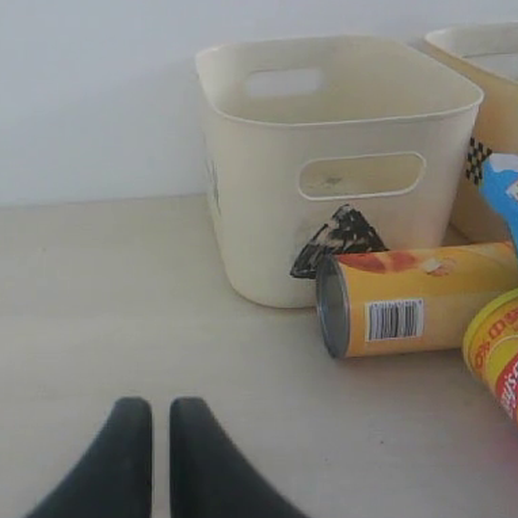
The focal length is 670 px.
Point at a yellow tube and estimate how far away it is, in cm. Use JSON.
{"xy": [425, 303], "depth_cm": 40.3}
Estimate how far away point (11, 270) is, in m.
0.58
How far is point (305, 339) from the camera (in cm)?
47.1
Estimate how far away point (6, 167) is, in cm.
66.6
